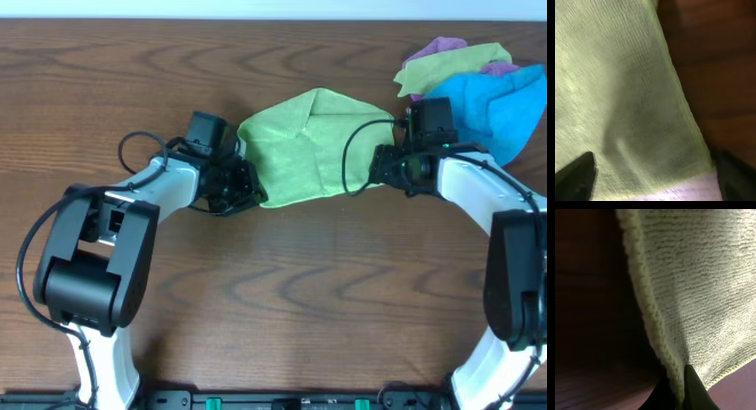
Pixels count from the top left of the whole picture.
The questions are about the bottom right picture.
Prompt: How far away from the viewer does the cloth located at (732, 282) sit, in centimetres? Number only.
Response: 9.0

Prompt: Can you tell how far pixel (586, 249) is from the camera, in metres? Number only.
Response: 0.054

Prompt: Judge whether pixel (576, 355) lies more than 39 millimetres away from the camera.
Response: yes

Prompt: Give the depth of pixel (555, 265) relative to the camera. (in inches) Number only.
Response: 2.0

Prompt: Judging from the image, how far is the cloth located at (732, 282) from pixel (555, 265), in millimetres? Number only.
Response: 77

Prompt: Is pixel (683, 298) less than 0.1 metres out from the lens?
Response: yes

